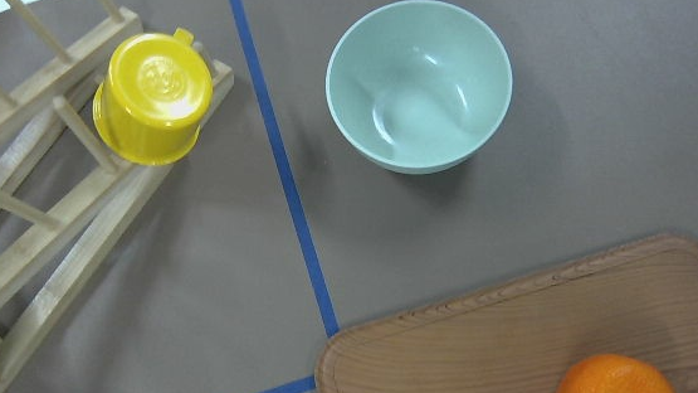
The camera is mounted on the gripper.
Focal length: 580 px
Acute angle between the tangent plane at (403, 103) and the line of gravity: 88°
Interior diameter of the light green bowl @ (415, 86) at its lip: 127mm
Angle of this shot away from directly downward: 21°
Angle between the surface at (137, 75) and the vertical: 59°
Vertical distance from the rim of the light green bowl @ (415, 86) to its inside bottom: 53mm
